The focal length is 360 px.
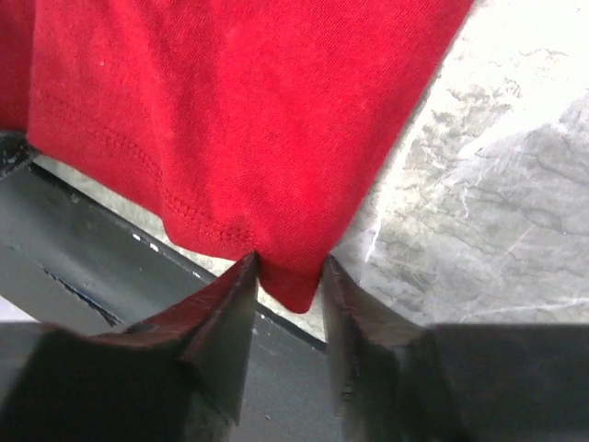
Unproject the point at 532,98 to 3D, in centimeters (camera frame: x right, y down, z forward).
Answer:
(6.6, -3.5, 10.3)

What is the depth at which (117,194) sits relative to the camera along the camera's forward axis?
0.593ft

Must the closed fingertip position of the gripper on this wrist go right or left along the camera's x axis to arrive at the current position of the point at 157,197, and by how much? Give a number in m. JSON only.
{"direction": "left", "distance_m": 0.058}

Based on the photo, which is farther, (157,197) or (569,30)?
(157,197)

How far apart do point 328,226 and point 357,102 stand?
0.147 feet

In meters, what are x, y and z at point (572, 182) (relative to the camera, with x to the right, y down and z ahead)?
(0.081, -0.011, 0.107)

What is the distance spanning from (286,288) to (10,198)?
17.9cm

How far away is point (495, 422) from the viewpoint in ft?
0.09

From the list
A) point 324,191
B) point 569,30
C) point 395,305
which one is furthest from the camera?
point 395,305

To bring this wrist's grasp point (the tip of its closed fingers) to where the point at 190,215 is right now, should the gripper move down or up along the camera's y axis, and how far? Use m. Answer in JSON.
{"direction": "up", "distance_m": 0.020}

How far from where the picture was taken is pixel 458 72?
10.7 cm

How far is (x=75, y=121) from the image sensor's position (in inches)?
6.06

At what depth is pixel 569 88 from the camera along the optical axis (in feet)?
0.33

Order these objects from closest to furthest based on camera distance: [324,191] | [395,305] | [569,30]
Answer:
[569,30] < [324,191] < [395,305]

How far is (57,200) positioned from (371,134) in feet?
0.58

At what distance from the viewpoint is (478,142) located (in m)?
0.11

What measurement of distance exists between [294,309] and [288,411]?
0.240ft

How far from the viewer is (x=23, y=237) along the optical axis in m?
0.22

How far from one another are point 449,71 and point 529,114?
0.087ft

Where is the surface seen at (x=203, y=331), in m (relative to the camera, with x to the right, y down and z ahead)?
(-0.020, 0.023, 0.074)

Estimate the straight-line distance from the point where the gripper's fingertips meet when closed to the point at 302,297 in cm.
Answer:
1.7

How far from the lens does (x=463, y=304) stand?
0.14 m

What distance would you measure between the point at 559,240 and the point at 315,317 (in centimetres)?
9.9

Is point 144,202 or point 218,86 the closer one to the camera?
point 218,86

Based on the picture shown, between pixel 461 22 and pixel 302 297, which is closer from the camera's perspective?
pixel 461 22

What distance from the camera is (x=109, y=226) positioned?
19.0cm

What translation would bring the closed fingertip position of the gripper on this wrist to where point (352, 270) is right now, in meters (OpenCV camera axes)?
(0.026, 0.002, -0.001)
